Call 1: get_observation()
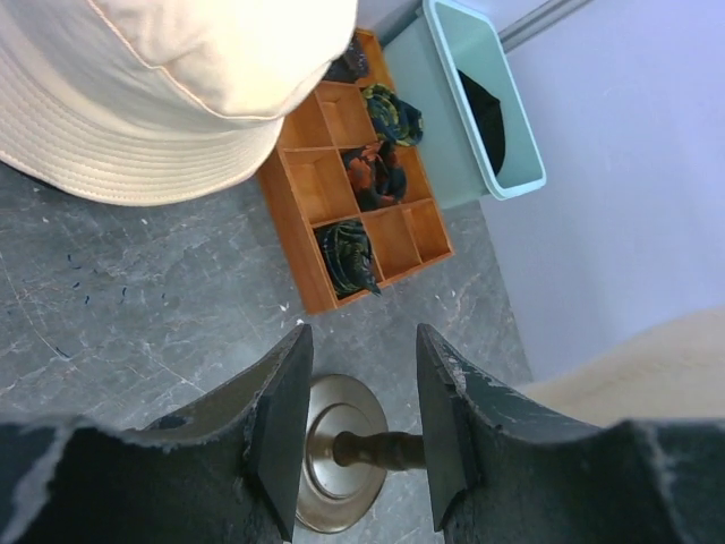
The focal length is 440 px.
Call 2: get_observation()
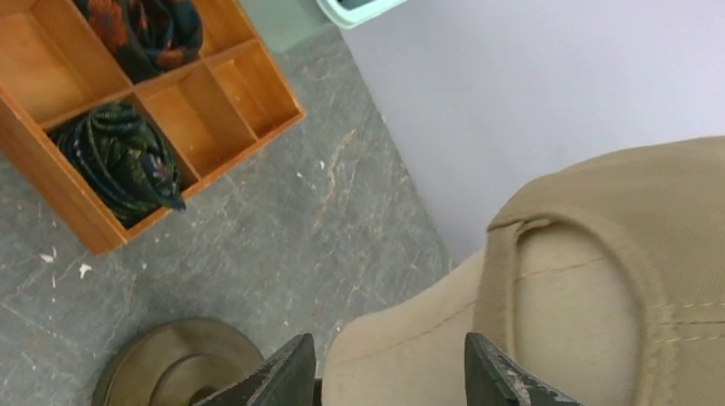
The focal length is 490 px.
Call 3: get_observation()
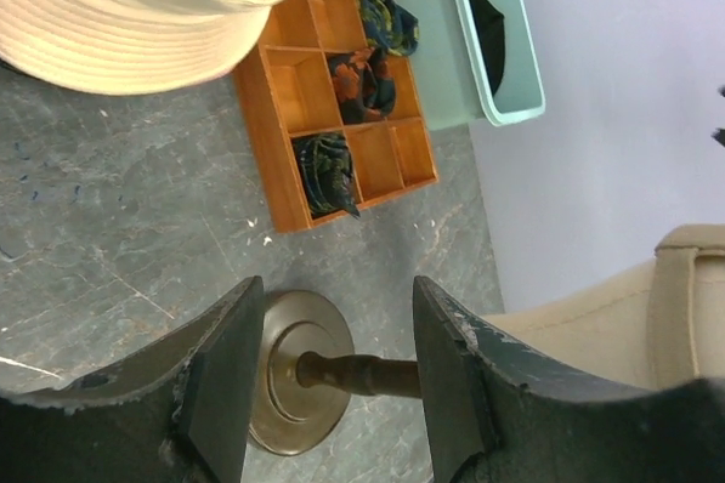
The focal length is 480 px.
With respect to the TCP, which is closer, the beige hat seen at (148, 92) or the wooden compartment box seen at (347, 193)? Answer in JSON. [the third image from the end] {"estimate": "beige hat"}
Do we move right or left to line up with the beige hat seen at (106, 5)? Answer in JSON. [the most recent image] {"estimate": "left"}
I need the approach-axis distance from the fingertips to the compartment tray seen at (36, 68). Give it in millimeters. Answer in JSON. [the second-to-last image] {"estimate_mm": 269}
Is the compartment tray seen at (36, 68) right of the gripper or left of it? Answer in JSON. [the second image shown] {"estimate": "left"}
